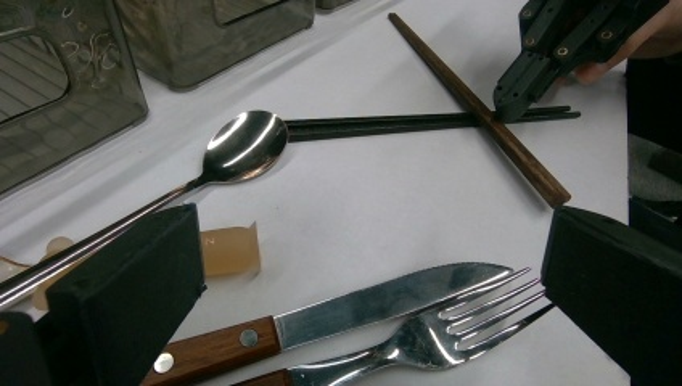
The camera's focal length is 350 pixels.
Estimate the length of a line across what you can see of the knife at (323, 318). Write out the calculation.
Actual size ≈ 1.3 cm
Opposite edges: (319, 303), (329, 335)
Size in the image = √((329 - 319)² + (335 - 303)²) = 34 px
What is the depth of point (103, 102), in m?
0.171
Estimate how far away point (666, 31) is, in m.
0.223
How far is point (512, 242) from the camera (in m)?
0.176
